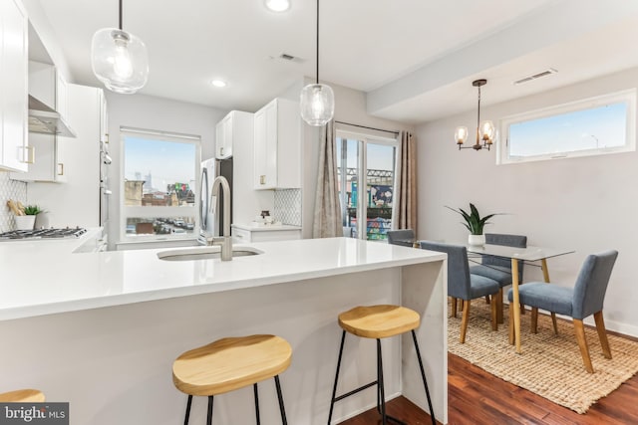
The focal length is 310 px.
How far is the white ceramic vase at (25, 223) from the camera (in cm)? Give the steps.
Opposite edges: (15, 221), (35, 221)
Actual size ~ 17.6 cm
Size in the image = 35 - 15 = 20 px
Depth = focal length * actual size / size in the image = 310 * 17.6 / 20 = 272.8 cm
